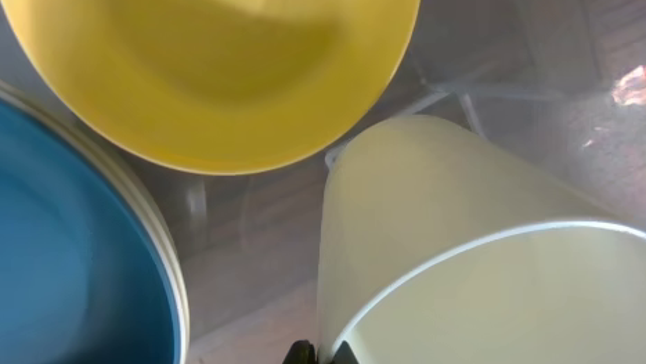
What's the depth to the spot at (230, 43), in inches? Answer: 7.1 inches
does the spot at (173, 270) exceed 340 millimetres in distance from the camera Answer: no
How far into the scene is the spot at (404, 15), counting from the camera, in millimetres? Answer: 158 millimetres
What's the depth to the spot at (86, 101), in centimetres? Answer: 14.4 centimetres
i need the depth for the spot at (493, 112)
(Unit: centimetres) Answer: 23.0 centimetres
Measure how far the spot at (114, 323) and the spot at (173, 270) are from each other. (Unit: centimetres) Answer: 6.4 centimetres
